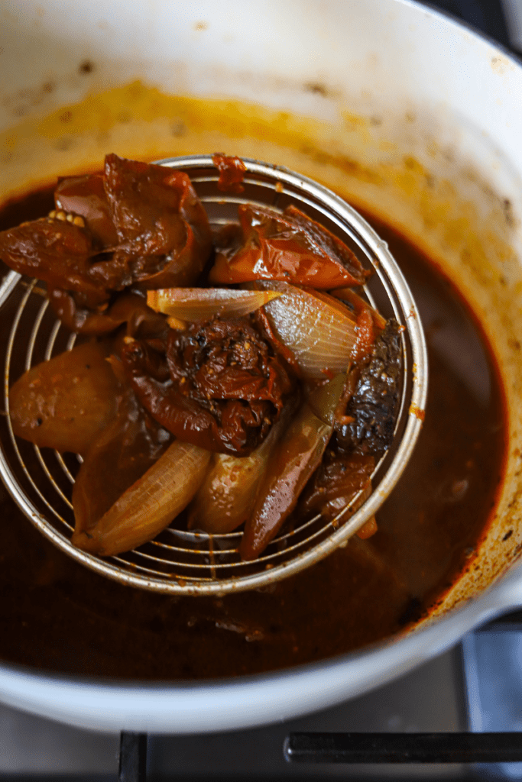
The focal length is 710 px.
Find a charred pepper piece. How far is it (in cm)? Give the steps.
Location: (286, 251)
Opposite edges: (218, 247), (368, 273)
Apparent span = √((368 - 218)² + (273 - 247)²) = 152 px
Actual span ≈ 4.7 cm
Distance = focal length · actual span / apparent span = 710 · 4.7 / 152 = 22.0 cm
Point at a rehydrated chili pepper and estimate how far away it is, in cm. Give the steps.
Location: (211, 384)
Opposite edges: (122, 360), (283, 401)
Apparent span = √((283 - 122)² + (401 - 360)²) = 166 px
Actual span ≈ 4.9 cm
Distance = focal length · actual span / apparent span = 710 · 4.9 / 166 = 21.0 cm
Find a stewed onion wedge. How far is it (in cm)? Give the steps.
Location: (291, 469)
Opposite edges: (246, 558), (341, 376)
Apparent span = √((341 - 246)² + (558 - 376)²) = 205 px
Actual span ≈ 6.2 cm
Distance = focal length · actual span / apparent span = 710 · 6.2 / 205 = 21.5 cm
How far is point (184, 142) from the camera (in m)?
0.283
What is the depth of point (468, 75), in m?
0.228
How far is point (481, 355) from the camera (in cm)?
26.5
